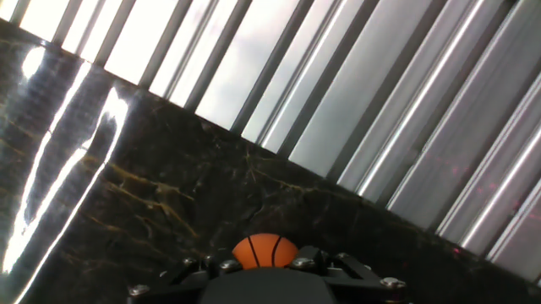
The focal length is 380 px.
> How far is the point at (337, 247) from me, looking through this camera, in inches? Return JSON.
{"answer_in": 11.1}
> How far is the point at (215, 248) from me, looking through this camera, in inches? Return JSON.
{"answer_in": 11.7}
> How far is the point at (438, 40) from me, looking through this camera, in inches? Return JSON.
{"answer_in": 10.3}
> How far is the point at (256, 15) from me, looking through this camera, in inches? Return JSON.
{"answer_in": 10.9}
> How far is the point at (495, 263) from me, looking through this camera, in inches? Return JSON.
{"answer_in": 10.6}
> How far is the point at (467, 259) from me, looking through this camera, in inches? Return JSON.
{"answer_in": 10.6}
